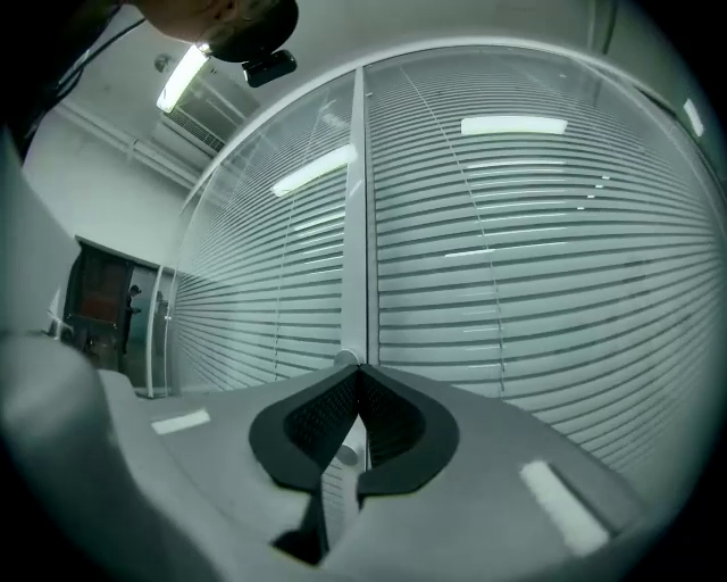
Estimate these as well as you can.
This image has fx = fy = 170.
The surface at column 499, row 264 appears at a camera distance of 16.1 cm.
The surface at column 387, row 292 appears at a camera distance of 20.8 cm.
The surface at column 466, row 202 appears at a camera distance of 18.7 cm.
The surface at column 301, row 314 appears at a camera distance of 26.8 cm.
